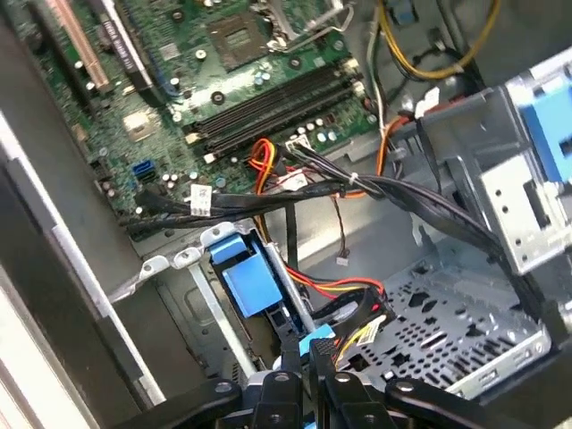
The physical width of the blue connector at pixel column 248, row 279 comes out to 2.2 cm.
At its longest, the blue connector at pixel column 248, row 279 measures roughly 4.0 cm.
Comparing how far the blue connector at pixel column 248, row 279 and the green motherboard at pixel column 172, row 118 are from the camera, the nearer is the blue connector.
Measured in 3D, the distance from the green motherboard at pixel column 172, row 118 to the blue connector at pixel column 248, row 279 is 18.5 cm.
